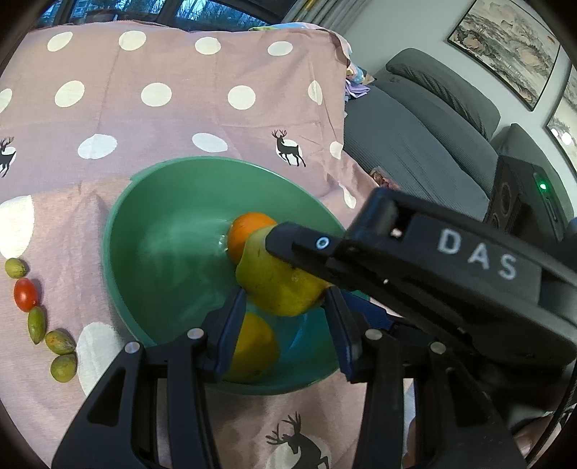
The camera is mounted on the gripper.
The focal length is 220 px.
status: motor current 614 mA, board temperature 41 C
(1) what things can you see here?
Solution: there's a green bowl with fruit in it, some small fruits on a polka dot tablecloth, a black gripper, a grey sofa and framed pictures on the wall.
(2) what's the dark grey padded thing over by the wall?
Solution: it looks like a sofa.
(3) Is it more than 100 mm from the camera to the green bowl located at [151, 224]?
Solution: yep
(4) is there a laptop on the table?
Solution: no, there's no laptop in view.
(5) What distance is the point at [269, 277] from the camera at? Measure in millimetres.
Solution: It's roughly 108 mm from the lens.
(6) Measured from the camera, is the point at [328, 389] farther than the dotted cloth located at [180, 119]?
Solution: nope
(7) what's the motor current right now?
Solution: the motor current is 614 mA.
